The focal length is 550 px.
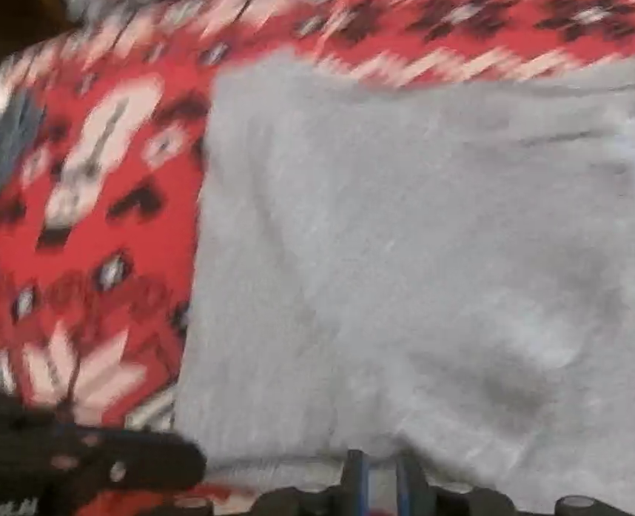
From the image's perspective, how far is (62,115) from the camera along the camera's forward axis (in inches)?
16.13

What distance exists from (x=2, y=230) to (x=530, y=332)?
35.3cm

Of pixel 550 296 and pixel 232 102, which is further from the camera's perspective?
pixel 232 102

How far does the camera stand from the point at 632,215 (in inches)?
7.70

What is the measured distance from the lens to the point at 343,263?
0.225 meters

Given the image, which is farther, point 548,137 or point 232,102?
point 232,102

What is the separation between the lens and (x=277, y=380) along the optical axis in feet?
0.681

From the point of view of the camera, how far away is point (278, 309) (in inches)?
8.76

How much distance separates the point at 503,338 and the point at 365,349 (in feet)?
0.168

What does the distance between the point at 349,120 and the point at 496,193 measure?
0.281 feet

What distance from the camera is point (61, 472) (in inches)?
4.55

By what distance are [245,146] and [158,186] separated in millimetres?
70

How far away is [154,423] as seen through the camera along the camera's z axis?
23.2cm

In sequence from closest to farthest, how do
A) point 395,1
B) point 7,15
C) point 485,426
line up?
point 485,426
point 395,1
point 7,15

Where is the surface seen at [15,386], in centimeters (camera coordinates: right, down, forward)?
(-17.4, 6.6, 27.3)

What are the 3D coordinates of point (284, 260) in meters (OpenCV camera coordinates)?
(-0.014, 0.001, 0.232)

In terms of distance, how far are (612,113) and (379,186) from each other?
0.387 ft

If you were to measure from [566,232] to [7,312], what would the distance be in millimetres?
314

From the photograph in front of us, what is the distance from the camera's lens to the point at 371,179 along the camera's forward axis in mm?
244

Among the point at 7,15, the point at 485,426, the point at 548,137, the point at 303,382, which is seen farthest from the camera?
the point at 7,15

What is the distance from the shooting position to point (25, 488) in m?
0.103

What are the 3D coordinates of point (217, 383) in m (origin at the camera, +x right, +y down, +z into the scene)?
(-0.042, 0.050, 0.219)

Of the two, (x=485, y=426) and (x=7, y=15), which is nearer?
(x=485, y=426)
